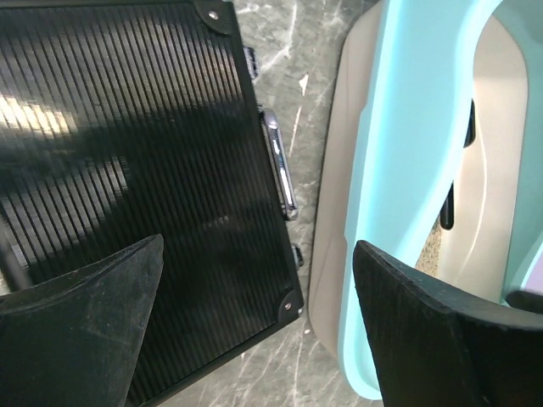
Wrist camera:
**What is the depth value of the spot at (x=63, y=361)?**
Around 7.9 cm

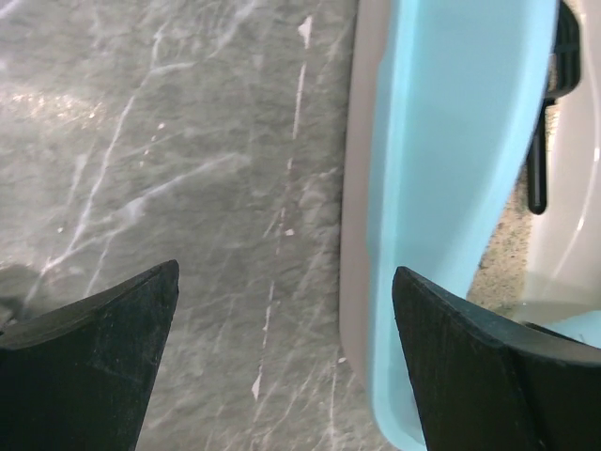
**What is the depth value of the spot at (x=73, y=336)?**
Around 8.1 cm

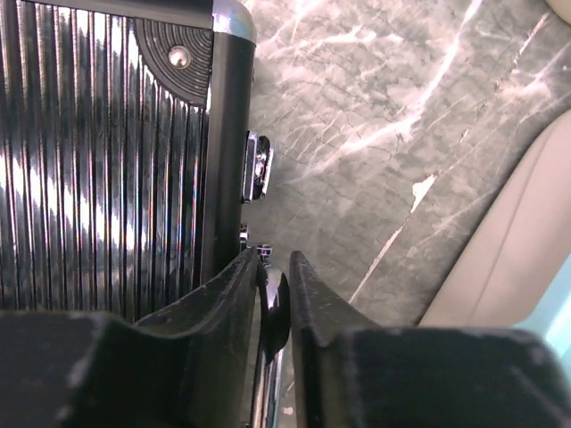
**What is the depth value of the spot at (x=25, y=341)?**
Around 3.3 cm

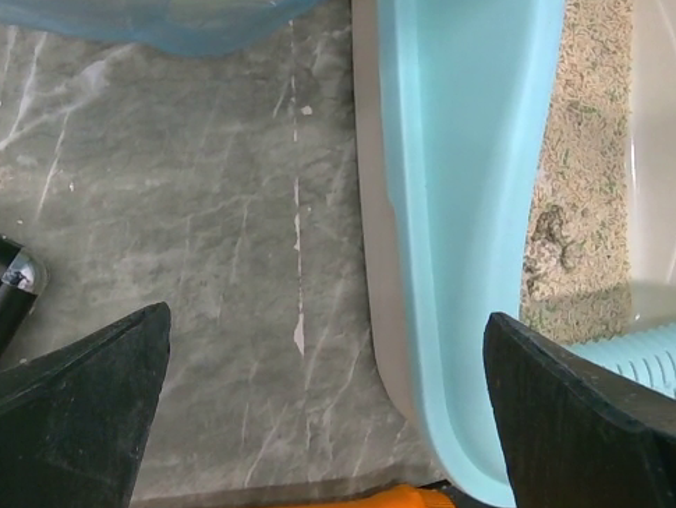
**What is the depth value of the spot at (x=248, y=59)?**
Around 32.4 cm

